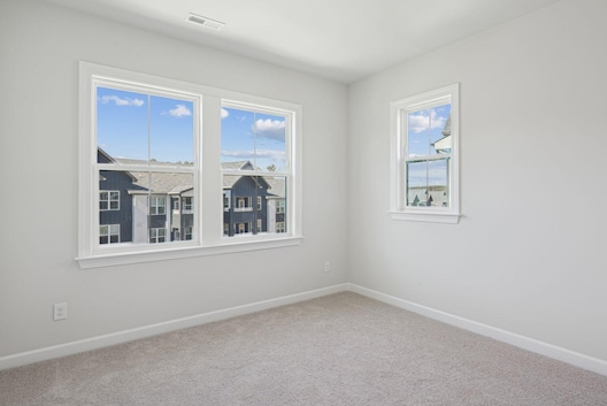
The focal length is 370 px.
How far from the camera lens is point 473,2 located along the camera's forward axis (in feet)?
8.43

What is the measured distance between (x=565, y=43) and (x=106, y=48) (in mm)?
3498

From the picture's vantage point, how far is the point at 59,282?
113 inches

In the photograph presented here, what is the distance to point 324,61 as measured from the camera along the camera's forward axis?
3.79 meters

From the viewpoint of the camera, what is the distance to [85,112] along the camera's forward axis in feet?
9.59

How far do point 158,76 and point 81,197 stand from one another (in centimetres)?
118

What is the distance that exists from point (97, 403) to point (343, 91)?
3.80m

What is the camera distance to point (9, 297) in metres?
2.72

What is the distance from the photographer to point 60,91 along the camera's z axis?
112 inches

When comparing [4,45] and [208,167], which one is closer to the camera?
[4,45]

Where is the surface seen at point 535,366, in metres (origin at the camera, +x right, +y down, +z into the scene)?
(1.64, 1.15, 2.53)

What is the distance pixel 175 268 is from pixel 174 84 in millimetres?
1636

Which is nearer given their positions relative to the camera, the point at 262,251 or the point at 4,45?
the point at 4,45

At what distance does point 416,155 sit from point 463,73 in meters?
0.94

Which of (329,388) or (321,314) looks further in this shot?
(321,314)

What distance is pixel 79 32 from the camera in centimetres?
289

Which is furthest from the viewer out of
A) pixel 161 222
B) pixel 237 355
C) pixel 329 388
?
pixel 161 222

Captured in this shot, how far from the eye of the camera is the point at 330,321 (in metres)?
3.54

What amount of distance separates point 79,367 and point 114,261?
765 mm

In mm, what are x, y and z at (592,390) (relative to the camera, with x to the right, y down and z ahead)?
(1793, 1159, 2207)

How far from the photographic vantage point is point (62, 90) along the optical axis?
2841mm

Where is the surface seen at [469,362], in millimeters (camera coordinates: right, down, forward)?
(1205, 1151, 2627)

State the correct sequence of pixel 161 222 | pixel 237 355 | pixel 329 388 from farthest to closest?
1. pixel 161 222
2. pixel 237 355
3. pixel 329 388
